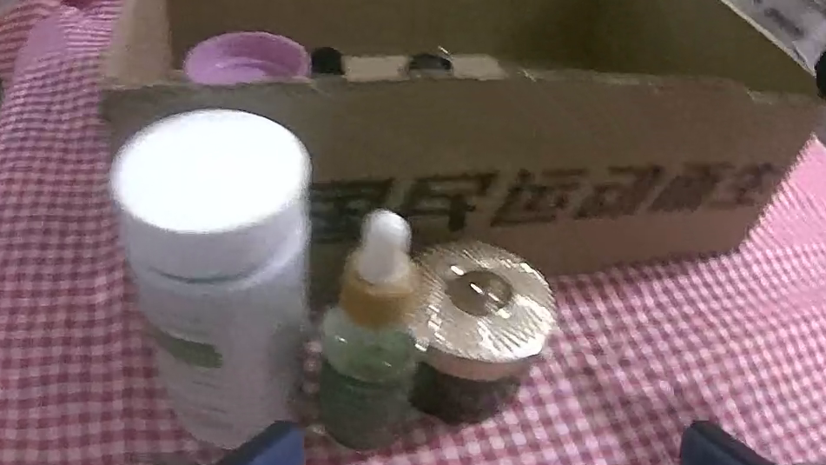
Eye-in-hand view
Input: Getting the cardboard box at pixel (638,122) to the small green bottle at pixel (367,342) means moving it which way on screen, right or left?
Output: left
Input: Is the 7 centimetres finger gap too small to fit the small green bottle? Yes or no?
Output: no
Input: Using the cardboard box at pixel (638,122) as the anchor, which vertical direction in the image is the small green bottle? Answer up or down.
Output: down
